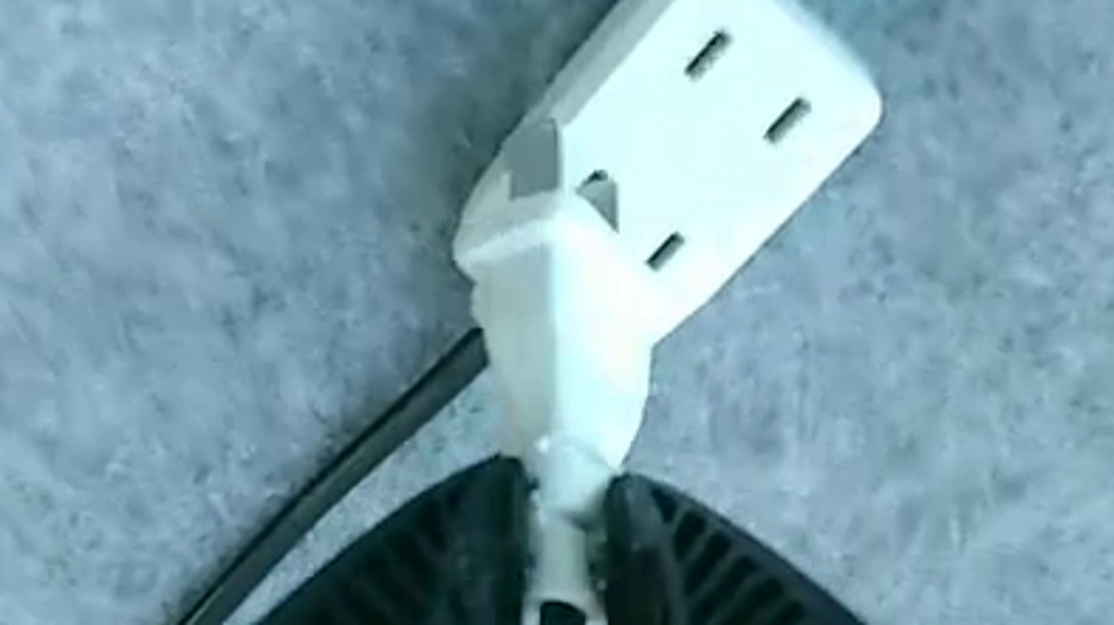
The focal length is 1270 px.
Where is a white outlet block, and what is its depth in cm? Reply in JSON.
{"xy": [716, 103], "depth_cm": 14.4}
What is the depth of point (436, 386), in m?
0.175
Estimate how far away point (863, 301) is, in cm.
17.4
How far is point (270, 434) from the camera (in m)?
0.179
